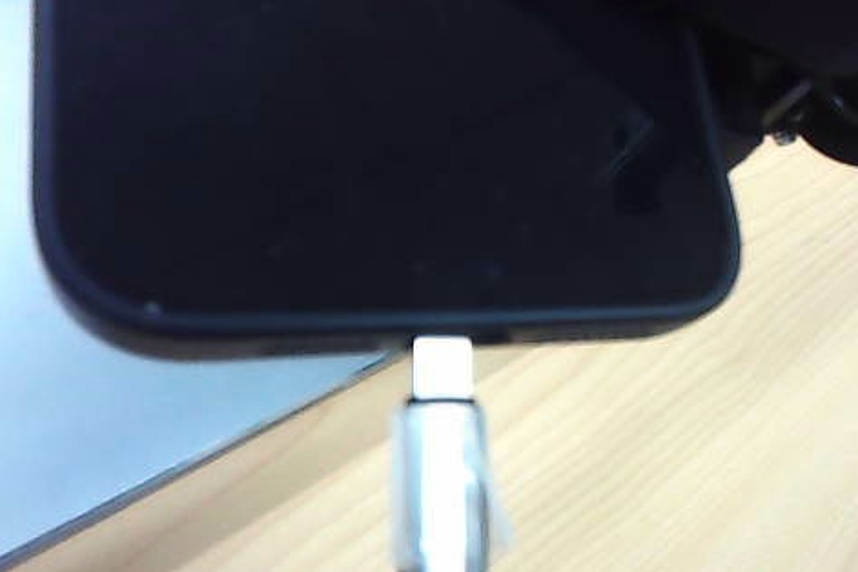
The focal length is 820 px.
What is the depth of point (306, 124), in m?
0.086
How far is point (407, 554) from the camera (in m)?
0.086
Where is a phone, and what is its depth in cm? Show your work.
Location: (337, 121)
Edges: (35, 111), (713, 111)
Span in pixels = 713 − 35 = 678 px
Real span ≈ 7.8 cm
Distance = focal length × real span ÷ span in pixels = 820 × 7.8 ÷ 678 = 9.4 cm
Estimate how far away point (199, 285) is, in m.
0.076
